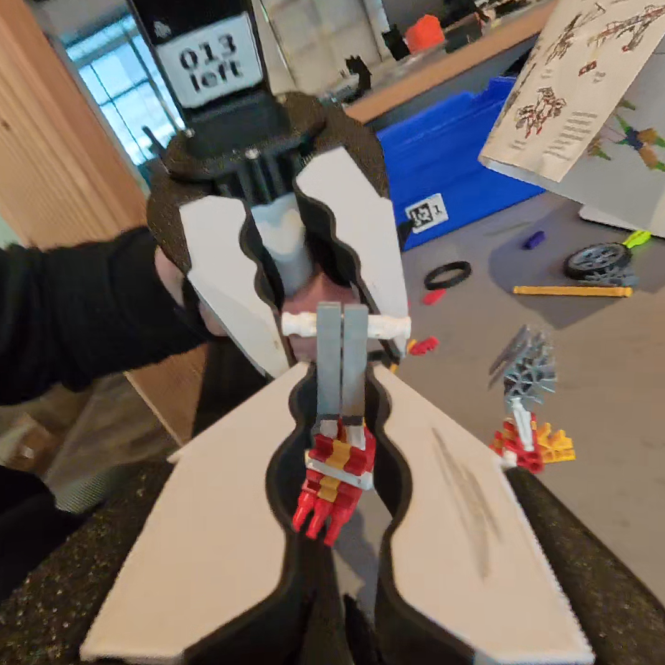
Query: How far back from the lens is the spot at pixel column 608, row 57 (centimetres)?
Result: 29.3
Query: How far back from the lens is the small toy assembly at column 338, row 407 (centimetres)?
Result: 13.4
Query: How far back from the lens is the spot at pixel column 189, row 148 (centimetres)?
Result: 23.4
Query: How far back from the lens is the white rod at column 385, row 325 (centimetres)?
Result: 13.4
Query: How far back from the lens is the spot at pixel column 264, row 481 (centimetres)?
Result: 8.7
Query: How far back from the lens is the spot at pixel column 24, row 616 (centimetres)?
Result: 6.2
